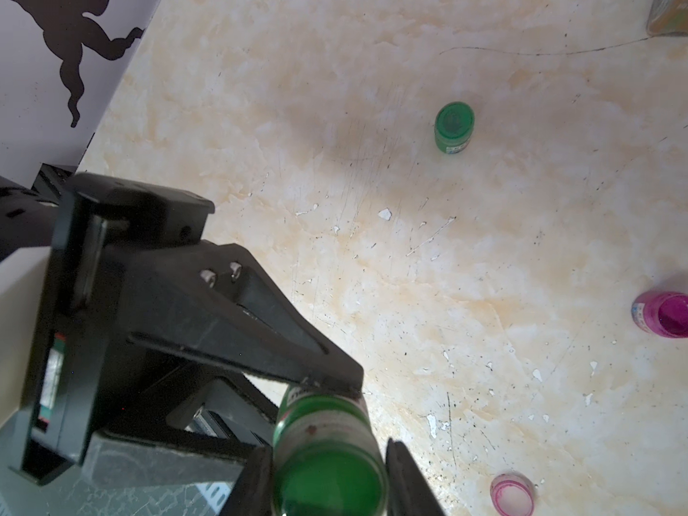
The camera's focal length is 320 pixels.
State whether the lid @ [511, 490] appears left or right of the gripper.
right
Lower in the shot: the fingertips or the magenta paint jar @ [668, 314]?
the fingertips
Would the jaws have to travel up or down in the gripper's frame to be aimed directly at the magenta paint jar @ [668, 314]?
down
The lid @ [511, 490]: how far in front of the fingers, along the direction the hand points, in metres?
roughly 0.120 m
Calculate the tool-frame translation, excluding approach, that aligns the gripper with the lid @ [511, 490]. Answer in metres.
right 0.167 m, down 0.202 m
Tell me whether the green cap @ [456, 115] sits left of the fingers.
no
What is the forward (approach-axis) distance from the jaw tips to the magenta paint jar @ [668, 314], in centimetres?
roughly 14.8 cm
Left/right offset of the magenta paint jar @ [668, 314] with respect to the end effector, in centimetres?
right 25.9 cm
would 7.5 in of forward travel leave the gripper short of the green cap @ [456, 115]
yes
